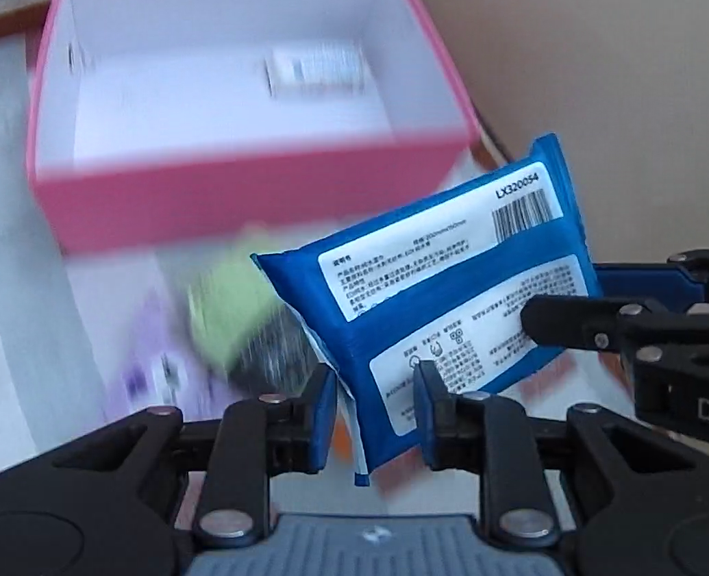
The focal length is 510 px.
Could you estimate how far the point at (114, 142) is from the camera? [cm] Roughly 36.0 centimetres
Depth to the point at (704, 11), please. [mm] Roughly 234 millimetres
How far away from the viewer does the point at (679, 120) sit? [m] Roughly 0.288 metres
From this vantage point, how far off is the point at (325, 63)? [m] Roughly 0.409 metres
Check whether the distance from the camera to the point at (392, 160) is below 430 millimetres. Yes
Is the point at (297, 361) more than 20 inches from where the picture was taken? No
